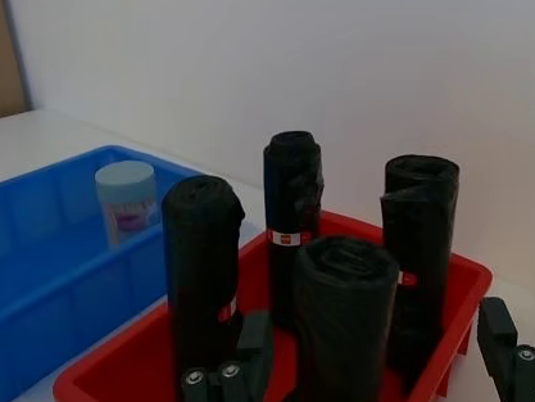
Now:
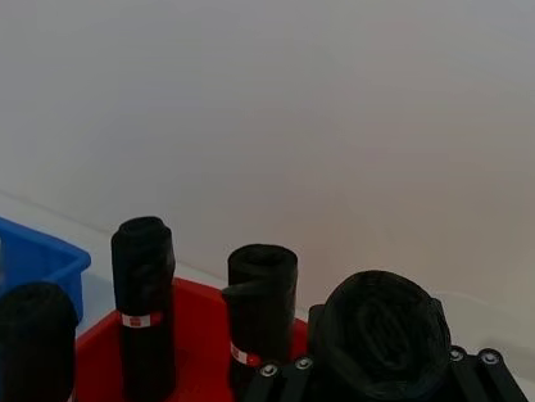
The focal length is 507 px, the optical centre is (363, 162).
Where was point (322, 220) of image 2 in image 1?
[464, 155]
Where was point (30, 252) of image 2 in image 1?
hidden
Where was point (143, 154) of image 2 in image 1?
[276, 97]
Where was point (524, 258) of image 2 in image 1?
out of view
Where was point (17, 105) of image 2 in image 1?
[159, 58]
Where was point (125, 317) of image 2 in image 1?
[275, 235]
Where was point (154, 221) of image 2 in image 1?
[305, 135]
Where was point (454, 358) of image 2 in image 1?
on the gripper
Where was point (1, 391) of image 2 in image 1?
[175, 277]
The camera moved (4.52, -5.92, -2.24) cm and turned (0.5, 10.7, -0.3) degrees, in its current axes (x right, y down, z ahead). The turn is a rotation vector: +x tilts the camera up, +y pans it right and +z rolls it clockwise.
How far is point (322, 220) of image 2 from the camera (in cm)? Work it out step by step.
Same point in image 1: (464, 155)
Lens distortion: small
Without the rotation = (464, 155) rotated by (-0.5, -10.7, 0.3) degrees = (368, 160)
Shift in y = 160 - 220 = -60 px
Pixels from centre = 160 - 162 = -2 px
Depth = (focal length * move down - pixels from centre * move ahead) / shift = (507 * (-5.92) - (-2) * (-2.24)) / (-60) = (-3001.44 - 4.48) / (-60) = -3005.92 / (-60) = 50.1 cm
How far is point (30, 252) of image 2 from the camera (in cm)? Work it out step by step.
Same point in image 1: hidden, so can't triangulate
Depth by eye: about 47.5 cm
